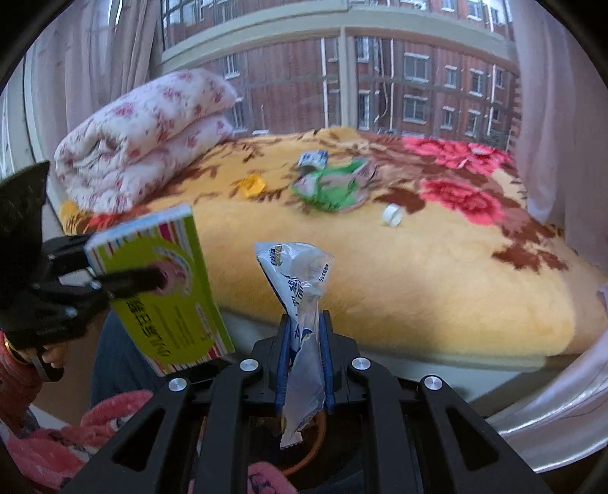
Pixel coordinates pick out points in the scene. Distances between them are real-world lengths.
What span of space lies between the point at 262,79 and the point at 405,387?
3.462ft

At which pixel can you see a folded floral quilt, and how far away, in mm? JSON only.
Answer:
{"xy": [141, 137], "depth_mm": 391}

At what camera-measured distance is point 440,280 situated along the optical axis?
0.23 m

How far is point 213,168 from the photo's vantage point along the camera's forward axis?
0.55m

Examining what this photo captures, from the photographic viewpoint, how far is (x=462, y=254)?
0.865 ft

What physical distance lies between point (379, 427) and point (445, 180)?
566 millimetres

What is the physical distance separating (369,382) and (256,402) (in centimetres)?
3.7

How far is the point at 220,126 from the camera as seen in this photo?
0.69 metres

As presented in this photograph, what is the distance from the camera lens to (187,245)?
0.472 ft

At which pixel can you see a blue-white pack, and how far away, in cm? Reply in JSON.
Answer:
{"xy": [312, 159], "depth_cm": 43.1}

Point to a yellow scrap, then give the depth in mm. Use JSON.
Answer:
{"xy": [252, 185], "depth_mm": 441}

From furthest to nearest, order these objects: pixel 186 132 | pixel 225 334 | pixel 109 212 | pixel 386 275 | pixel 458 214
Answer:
pixel 186 132 > pixel 109 212 > pixel 458 214 > pixel 386 275 > pixel 225 334

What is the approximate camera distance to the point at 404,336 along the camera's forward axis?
0.21 metres

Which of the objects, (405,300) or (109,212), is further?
(109,212)

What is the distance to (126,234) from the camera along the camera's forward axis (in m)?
0.12

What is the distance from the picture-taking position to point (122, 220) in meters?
0.39

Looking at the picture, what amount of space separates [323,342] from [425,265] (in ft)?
0.68

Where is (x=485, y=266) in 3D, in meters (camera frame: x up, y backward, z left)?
(-0.003, -0.240, -0.234)

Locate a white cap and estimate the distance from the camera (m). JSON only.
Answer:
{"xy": [392, 215], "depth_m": 0.335}

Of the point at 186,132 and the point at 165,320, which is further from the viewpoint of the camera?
the point at 186,132

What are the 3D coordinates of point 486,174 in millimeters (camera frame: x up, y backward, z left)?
(256, -481, -514)

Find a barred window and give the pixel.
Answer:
(380,76)

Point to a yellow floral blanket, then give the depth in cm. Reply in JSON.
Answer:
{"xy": [418, 274], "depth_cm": 24.0}
